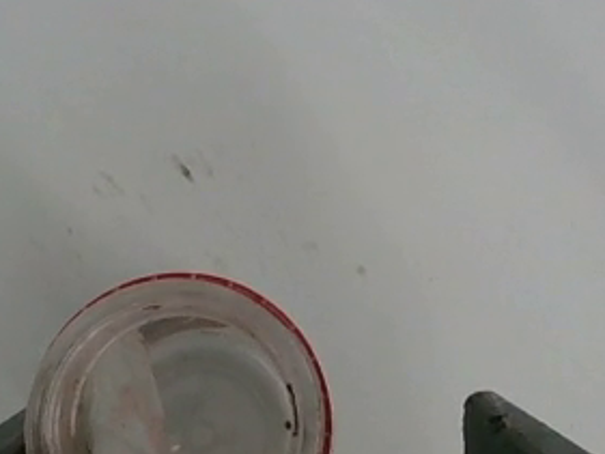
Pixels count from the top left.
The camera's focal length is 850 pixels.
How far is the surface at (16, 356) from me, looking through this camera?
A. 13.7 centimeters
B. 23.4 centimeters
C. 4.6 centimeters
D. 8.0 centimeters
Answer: B
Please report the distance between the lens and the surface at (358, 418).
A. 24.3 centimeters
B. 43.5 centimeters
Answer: A
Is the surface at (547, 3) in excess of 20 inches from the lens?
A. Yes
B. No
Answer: B
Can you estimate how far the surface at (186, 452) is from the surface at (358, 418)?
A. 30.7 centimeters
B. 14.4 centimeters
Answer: B
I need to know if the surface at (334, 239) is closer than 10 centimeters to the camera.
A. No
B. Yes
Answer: A
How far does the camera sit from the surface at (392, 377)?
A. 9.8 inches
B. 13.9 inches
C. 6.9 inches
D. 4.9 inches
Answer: A
